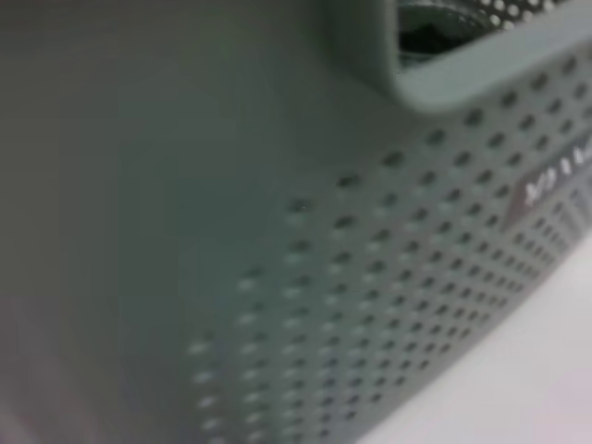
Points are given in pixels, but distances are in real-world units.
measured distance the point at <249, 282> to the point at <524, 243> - 11.2 centimeters
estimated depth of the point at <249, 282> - 9.8 centimeters
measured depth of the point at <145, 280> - 8.2 centimeters
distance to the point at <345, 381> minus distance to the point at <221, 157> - 7.7 centimeters
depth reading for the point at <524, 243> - 17.6 centimeters
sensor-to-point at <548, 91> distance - 12.0 centimeters
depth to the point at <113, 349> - 8.7 centimeters
